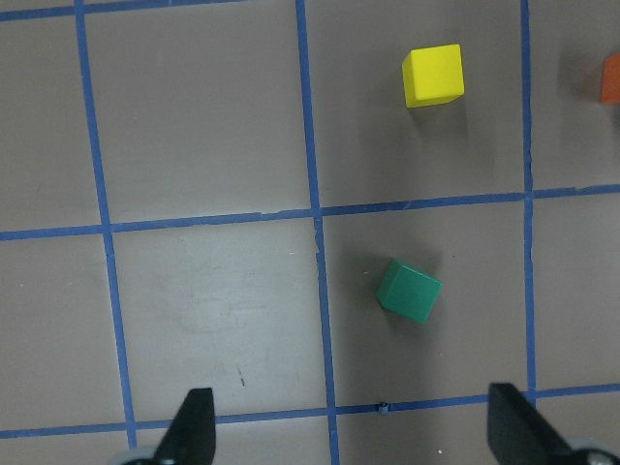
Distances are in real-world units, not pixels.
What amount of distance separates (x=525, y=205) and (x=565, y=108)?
0.376 feet

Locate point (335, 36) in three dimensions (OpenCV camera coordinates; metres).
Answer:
(0.025, -0.215, 0.487)

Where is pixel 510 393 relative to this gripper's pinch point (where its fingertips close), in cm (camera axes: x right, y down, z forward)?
(4.7, -1.0, -2.6)

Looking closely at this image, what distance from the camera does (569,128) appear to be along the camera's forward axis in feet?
1.642

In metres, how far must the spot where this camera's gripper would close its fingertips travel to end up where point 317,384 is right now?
0.389

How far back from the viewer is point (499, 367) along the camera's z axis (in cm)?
53.0

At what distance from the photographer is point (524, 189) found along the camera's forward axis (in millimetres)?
508

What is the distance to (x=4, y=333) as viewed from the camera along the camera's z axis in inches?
20.47

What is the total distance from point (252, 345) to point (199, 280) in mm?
98

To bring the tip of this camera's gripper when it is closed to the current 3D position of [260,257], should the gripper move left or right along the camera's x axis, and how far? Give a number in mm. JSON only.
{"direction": "left", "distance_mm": 72}

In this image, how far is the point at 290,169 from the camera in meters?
0.503

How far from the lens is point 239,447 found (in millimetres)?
538

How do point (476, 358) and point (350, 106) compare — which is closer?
point (350, 106)

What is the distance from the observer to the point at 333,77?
49.2 cm

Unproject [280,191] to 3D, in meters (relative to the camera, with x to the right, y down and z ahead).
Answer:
(-0.036, -0.048, 0.505)

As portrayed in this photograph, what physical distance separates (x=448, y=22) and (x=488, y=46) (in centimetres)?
5.1

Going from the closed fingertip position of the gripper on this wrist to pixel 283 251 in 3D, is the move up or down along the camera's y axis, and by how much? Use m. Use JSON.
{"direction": "up", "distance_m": 0.038}

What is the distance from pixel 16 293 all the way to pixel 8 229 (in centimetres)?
7.4

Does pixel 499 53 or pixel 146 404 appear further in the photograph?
pixel 146 404

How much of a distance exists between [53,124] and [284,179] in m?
0.261

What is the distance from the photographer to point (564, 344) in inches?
20.80

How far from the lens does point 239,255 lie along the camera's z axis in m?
0.513

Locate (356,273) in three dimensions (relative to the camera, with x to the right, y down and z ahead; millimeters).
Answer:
(50, 45, 516)

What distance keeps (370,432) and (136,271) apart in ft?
1.098

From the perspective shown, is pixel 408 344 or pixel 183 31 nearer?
pixel 183 31
